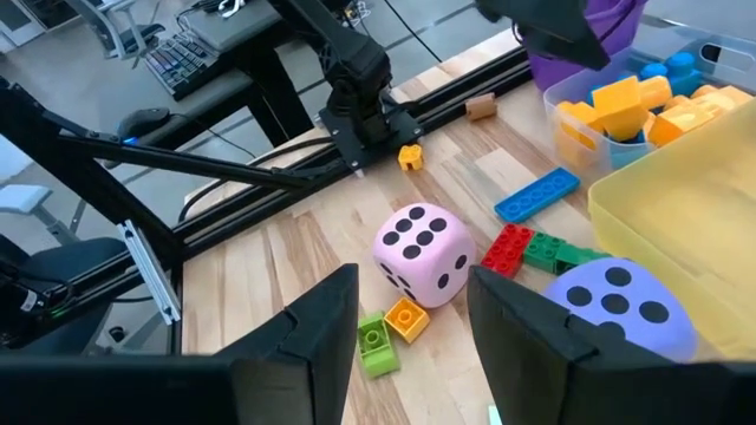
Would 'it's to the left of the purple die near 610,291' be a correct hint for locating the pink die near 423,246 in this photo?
yes
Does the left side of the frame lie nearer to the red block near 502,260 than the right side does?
no
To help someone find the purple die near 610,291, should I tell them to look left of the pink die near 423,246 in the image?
no
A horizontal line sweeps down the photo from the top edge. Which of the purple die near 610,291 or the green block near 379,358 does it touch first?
the purple die
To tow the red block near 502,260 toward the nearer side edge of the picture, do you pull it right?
yes
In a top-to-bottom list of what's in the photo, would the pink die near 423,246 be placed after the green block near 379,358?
no
